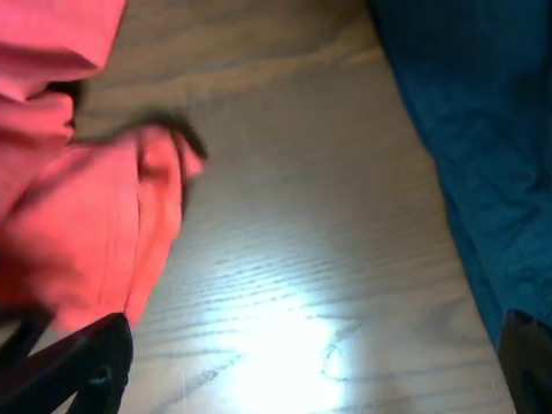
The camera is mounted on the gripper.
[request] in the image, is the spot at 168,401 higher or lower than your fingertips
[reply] lower
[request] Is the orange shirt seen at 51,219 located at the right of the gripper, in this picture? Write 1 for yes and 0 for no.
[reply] 0
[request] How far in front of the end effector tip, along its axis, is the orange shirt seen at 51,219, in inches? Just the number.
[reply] 6.1
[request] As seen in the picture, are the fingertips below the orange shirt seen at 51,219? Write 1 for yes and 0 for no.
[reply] 1
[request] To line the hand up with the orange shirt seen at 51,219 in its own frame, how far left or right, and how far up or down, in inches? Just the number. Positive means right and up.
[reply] (-7.1, -1.7)
